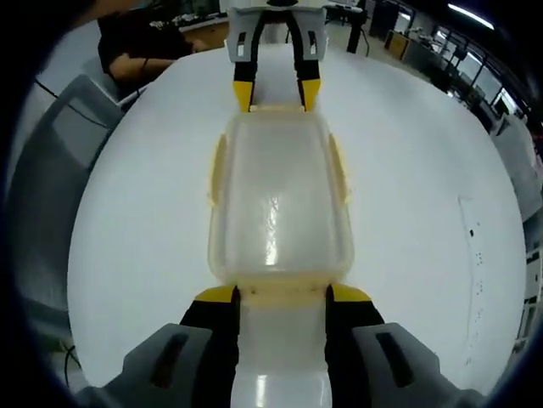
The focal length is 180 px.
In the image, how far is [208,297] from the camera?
8.6 centimetres

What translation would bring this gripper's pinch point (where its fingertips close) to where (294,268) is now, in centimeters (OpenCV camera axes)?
(0.0, -1.2, -0.5)

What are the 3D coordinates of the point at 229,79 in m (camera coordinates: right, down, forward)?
(-0.083, -0.214, 0.239)

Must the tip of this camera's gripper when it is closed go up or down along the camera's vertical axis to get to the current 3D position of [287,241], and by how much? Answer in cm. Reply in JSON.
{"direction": "up", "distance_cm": 3.0}

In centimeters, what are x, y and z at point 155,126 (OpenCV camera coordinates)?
(-17.8, -11.7, 19.7)

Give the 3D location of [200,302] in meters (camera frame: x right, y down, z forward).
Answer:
(-0.042, 0.051, 0.080)

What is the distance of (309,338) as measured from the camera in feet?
0.352

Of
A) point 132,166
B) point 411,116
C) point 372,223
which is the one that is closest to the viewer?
point 372,223

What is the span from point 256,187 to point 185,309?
11.9cm

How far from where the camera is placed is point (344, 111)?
0.203 m

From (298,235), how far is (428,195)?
0.167 meters

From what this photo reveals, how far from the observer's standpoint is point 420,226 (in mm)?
142

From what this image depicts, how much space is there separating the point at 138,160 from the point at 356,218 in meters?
0.257

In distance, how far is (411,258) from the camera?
0.130 m

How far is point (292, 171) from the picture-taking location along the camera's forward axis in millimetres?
151

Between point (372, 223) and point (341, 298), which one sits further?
point (372, 223)

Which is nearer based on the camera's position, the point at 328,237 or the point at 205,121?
the point at 328,237

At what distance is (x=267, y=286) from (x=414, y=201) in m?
0.170

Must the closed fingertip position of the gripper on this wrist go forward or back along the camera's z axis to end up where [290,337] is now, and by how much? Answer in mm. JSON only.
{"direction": "back", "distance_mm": 20}

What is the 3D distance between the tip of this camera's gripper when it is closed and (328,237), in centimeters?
4.2

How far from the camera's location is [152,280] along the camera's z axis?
0.395 feet

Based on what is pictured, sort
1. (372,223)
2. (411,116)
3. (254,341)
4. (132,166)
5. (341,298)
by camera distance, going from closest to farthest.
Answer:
(341,298) → (254,341) → (372,223) → (132,166) → (411,116)

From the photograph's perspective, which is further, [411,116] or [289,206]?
[411,116]

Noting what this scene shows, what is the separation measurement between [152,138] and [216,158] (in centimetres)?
12.7

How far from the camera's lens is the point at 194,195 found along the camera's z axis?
0.501 ft

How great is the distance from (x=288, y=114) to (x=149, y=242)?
0.193 metres

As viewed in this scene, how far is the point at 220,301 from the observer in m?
0.084
